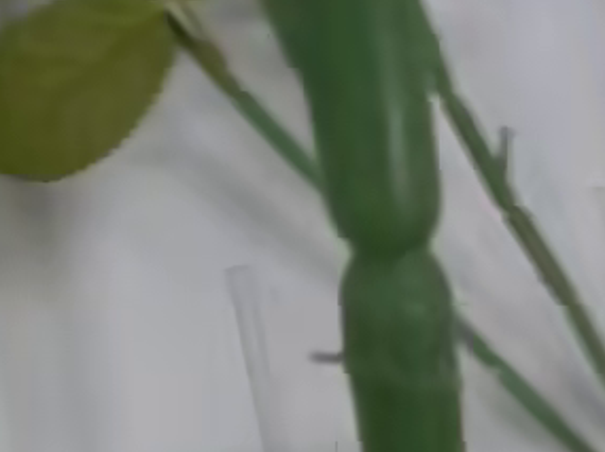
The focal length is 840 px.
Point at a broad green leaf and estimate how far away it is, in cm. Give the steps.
Position in the image: (66, 88)
Endpoints: (32, 15), (102, 155)
Size in the image = √((102 - 32)² + (155 - 15)²) = 157 px
Real size ≈ 3.1 cm
Depth = focal length × real size / size in the image = 840 × 3.1 / 157 = 16.6 cm
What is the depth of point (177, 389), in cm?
22.8
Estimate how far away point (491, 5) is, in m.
0.250
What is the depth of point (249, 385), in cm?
23.1
